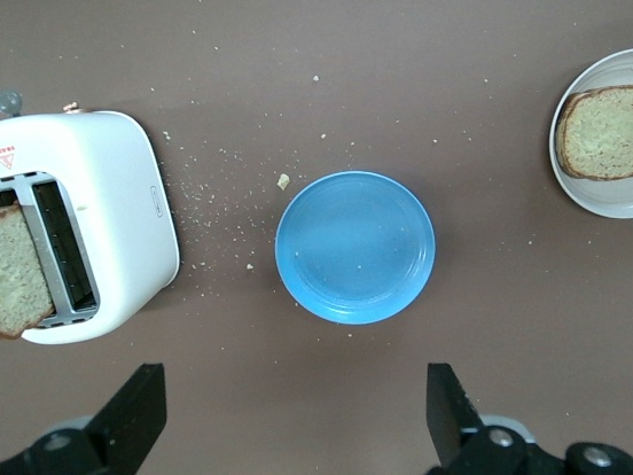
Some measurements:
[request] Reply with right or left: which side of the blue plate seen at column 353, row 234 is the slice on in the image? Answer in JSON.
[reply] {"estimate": "right"}
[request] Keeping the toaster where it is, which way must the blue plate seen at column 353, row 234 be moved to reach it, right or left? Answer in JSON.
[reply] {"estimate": "left"}
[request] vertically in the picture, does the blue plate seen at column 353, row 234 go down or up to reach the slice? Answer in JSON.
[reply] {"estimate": "up"}
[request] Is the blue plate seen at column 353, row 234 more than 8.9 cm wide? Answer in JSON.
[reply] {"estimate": true}
